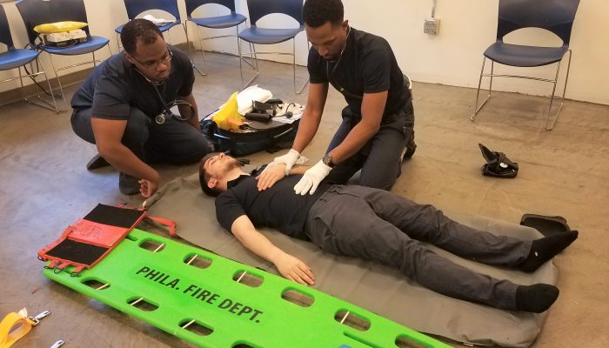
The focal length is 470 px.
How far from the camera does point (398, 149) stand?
7.81ft

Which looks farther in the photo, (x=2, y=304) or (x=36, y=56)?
(x=36, y=56)

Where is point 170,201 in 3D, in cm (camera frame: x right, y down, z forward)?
(-69, 14, 240)

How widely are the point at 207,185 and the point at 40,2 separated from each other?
2.66 metres

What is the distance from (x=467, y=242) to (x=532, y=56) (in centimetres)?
179

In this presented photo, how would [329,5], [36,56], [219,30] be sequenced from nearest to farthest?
[329,5]
[36,56]
[219,30]

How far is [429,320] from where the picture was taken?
163 centimetres

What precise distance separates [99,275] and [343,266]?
38.7 inches

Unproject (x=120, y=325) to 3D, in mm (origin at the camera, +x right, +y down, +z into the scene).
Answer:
(-688, 568, 1745)

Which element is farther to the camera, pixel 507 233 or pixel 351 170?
pixel 351 170

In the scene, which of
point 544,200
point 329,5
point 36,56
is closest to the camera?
point 329,5

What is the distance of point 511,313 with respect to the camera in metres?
1.62

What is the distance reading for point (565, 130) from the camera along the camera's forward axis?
3088mm

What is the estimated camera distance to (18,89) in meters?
4.04

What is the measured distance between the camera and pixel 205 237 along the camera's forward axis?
7.04 ft

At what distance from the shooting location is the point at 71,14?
3.93 meters

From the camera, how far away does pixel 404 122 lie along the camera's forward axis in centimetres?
245

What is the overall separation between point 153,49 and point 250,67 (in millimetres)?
2663

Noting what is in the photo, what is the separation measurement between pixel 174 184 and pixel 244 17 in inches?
94.3

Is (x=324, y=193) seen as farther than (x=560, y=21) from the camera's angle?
No

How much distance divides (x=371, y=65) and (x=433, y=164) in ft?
2.98

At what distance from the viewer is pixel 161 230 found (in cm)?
226

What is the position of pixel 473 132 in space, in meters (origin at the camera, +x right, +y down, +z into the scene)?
(1.13, -0.28, 3.13)
